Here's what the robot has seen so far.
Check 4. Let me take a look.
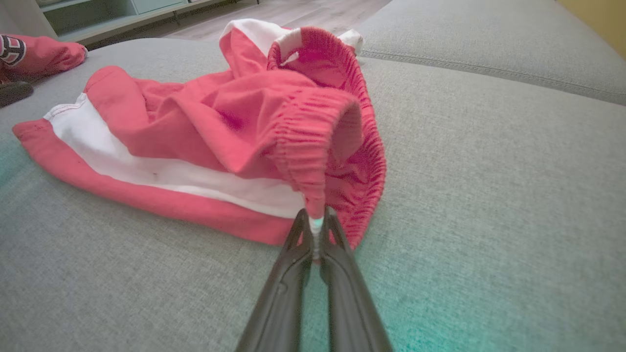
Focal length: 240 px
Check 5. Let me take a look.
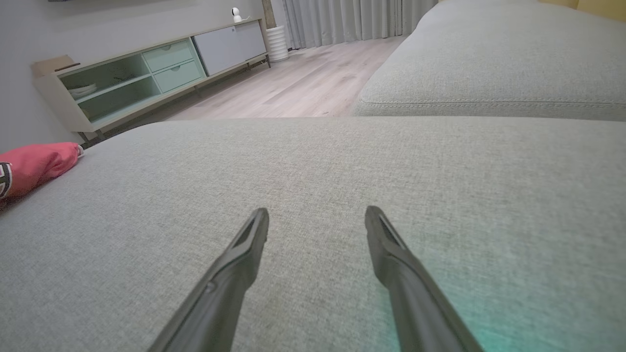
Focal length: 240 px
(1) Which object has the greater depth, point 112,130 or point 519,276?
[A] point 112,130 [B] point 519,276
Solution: A
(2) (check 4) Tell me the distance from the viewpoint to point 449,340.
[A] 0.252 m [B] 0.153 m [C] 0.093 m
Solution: C
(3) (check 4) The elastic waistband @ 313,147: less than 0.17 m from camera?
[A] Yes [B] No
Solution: A
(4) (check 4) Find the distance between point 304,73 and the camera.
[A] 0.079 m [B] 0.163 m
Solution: B
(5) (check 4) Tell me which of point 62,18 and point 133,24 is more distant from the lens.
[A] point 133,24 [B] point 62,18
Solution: A
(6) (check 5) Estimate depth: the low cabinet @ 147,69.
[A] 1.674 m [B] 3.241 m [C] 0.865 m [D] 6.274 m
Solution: A
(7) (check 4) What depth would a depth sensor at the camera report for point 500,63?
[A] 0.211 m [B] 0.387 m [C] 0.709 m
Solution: B
